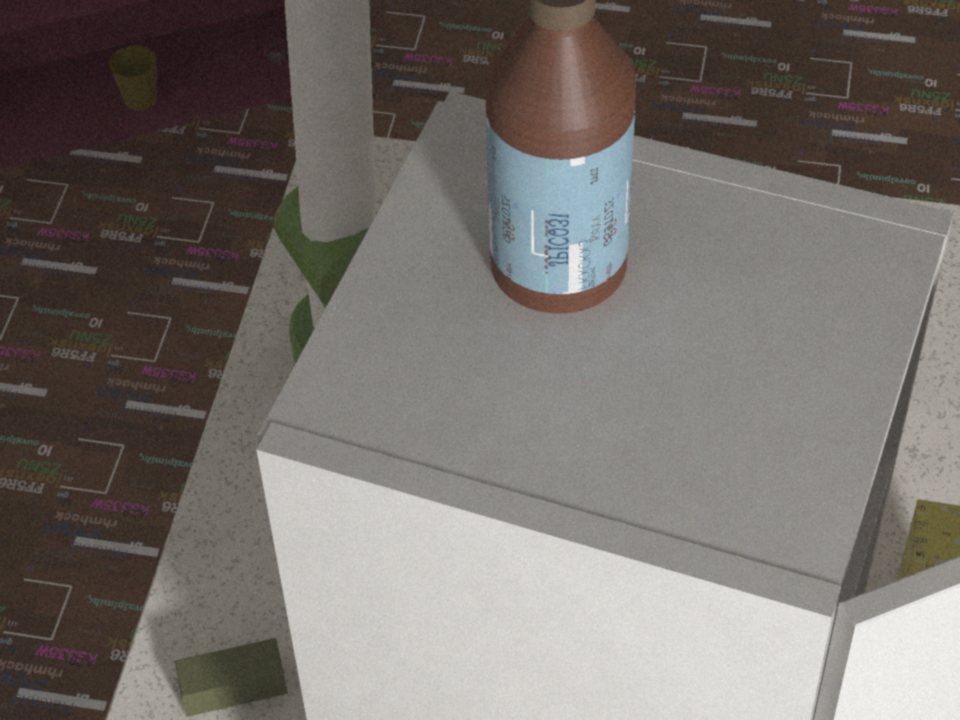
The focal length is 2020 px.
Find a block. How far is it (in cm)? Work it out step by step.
Location: (231, 677)
Endpoints: (180, 688), (281, 665)
Apparent size = sqrt((281 - 180)^2 + (688 - 665)^2) = 104 px
True size: about 7.5 cm
Distance from the camera = focal length * true size / apparent size = 2020 * 7.5 / 104 = 145.7 cm
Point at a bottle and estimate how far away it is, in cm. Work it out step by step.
Location: (559, 158)
Endpoints: (487, 157), (632, 157)
Apparent size = 632 - 487 = 145 px
True size: about 6.7 cm
Distance from the camera = focal length * true size / apparent size = 2020 * 6.7 / 145 = 93.3 cm
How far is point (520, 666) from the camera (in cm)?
100.9
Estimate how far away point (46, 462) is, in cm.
281.4
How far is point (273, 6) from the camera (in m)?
3.37
